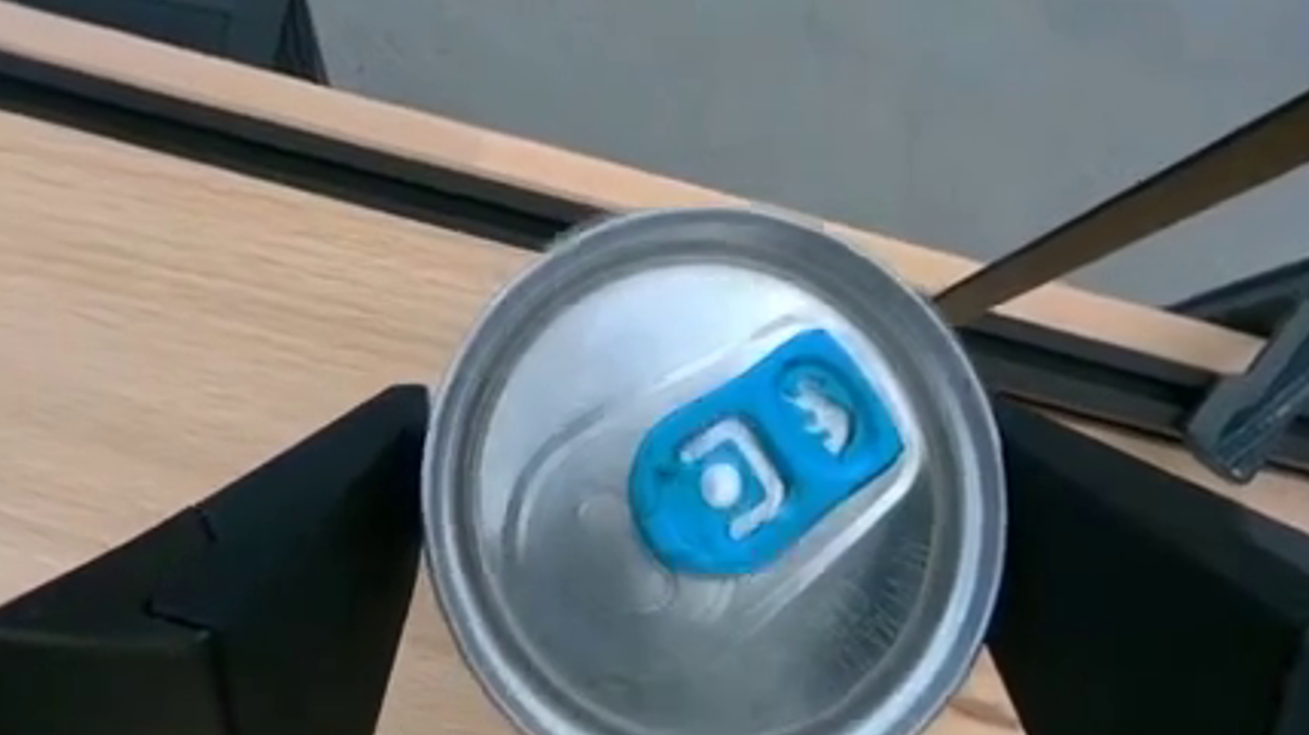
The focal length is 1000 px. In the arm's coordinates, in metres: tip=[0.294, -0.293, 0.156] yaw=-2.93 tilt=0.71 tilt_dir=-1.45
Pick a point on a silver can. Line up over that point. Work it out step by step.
Silver can: at (715, 468)
Spot straight below the gripper: (693, 415)
Gap right in the picture ~ -0.001 m
Gap up in the picture ~ -0.008 m
Picture right, in the arm's axes = (cos(yaw), sin(yaw)) = (cos(-2.93), sin(-2.93)) = (-0.978, -0.210)
Picture up, in the arm's axes = (-sin(yaw), cos(yaw)) = (0.210, -0.978)
Move = gap right * picture right + gap up * picture up = -0.001 * (-0.978, -0.210) + (-0.008) * (0.210, -0.978) = (-0.001, 0.008) m
Goal = tip + move = (0.294, -0.293) + (-0.001, 0.008) = (0.293, -0.285) m
Length of the move = sqrt((-0.001)**2 + 0.008**2) = 0.008 m
Already lined up (within 0.02 m)? 0.008 < 0.02, so yes
